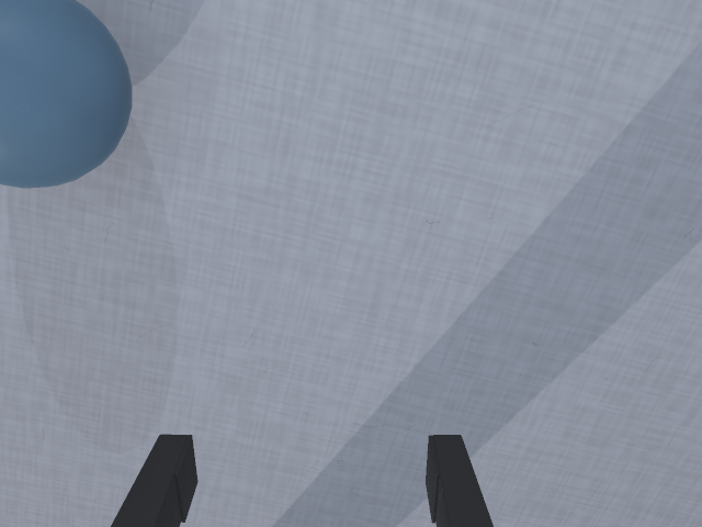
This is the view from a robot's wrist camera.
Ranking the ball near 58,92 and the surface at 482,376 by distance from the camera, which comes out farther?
The surface at 482,376
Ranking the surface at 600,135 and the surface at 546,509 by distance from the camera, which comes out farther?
The surface at 546,509
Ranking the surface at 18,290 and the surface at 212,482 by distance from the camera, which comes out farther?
The surface at 212,482
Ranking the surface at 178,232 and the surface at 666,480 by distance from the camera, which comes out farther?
The surface at 666,480
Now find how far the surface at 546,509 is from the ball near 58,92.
30 cm
